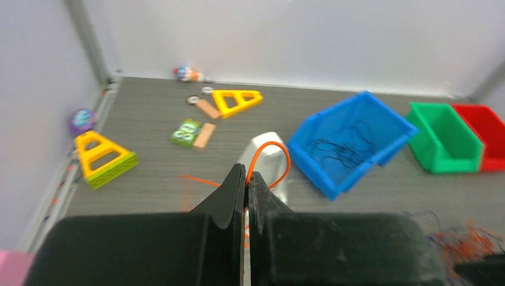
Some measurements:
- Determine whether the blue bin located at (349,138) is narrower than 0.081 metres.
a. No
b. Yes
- a
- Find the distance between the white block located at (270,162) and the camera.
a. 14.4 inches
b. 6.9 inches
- a
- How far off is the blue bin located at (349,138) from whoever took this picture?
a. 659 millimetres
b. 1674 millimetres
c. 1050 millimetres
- a
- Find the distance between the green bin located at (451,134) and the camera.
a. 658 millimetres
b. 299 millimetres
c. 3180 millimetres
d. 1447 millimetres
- a
